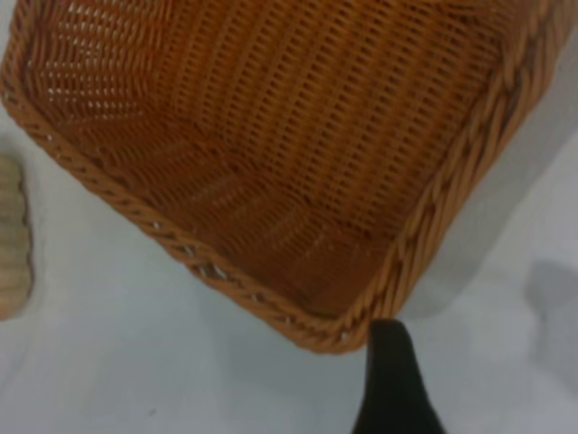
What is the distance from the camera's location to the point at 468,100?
281mm

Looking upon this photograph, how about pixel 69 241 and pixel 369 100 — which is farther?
pixel 69 241

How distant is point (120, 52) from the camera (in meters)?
0.361

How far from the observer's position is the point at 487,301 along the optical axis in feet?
0.917

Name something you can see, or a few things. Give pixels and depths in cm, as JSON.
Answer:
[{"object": "basket", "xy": [442, 193], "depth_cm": 19.9}]

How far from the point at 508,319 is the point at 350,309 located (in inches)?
4.10

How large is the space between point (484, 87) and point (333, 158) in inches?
3.43

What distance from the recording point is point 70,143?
0.309 meters

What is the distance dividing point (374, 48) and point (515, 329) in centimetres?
16.5

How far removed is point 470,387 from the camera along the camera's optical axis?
28.2cm

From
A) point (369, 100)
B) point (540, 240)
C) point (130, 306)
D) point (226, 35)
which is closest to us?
point (540, 240)

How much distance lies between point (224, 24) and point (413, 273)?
22.0cm

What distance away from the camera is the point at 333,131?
316mm

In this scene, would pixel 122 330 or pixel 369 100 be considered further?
pixel 122 330

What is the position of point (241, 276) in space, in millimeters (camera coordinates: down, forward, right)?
(25, 247, -19)

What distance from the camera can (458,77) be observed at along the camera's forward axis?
0.284 m

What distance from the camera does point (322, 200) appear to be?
1.045 ft

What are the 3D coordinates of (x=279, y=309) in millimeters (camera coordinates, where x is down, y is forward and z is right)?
(38, 234, -2)
